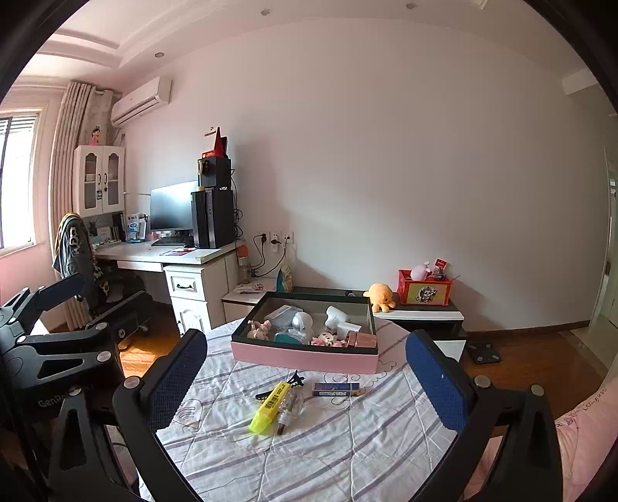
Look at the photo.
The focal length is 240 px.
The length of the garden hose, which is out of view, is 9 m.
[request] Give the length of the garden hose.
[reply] The garden hose is 9 m long.
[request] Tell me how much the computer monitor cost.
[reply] Can't tell from the photo.
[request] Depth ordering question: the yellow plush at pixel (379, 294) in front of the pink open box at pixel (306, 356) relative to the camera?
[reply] No.
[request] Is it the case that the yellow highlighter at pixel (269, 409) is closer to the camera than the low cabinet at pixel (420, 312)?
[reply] Yes.
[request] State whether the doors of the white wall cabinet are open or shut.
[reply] The cabinet doors are shut.
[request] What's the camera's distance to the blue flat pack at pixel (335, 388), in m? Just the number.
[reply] 0.36
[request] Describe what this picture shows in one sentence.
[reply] A robot's gripper arms reach over a bed with a quilted cover holding an open box of assorted items and a few loose objects, in a bedroom with a desk, a computer and a wall-mounted air conditioner.
